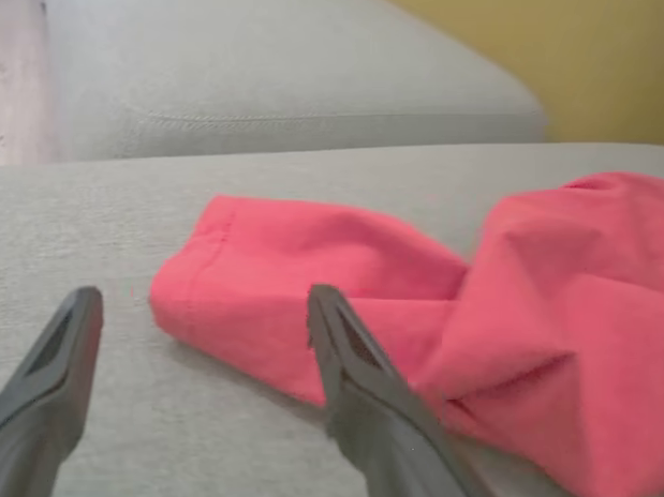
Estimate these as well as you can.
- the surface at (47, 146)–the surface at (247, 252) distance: 939 mm
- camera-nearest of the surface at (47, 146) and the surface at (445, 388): The surface at (445, 388)
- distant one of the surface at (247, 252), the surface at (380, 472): The surface at (247, 252)
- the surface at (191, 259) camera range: 202 mm
